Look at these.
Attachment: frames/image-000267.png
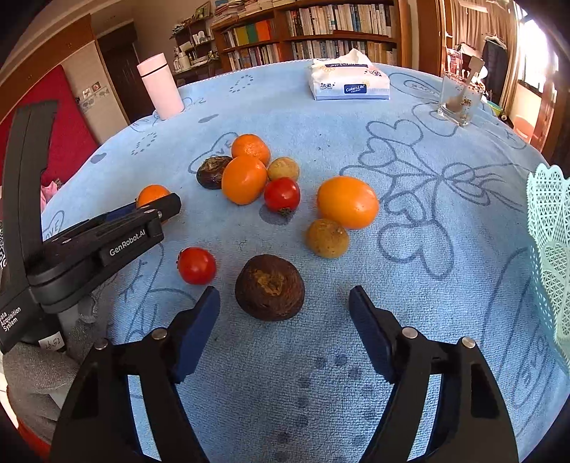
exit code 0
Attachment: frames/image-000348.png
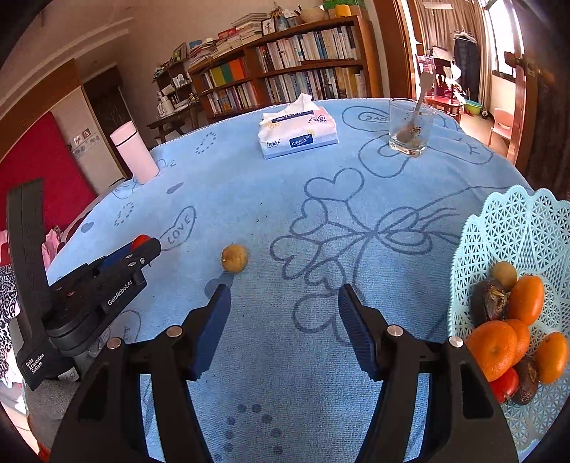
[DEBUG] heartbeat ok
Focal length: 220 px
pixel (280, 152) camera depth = 33.3 cm
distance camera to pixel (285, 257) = 20.6 cm
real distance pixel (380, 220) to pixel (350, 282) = 7.6 cm
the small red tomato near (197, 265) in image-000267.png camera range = 13.4 cm
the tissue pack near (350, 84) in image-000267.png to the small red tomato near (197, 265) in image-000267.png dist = 31.6 cm
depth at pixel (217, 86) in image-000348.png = 156.9 cm
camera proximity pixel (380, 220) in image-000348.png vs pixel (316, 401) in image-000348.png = Pixel (316, 401) in image-000348.png
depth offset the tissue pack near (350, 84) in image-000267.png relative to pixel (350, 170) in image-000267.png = 7.5 cm
